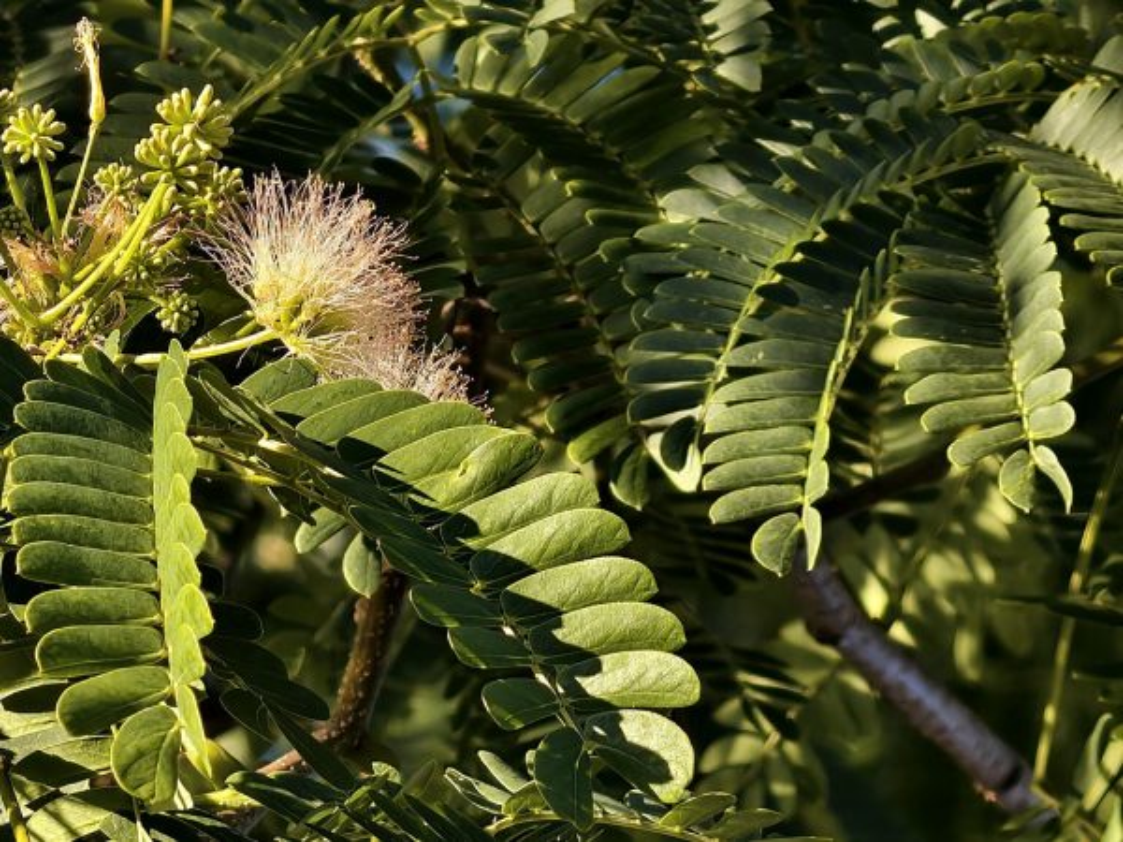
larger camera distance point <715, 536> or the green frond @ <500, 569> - point <715, 536>
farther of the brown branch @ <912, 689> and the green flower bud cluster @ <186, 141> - the brown branch
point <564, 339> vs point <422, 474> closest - point <422, 474>
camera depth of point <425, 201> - 88 centimeters
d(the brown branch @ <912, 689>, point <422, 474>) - 39 centimeters
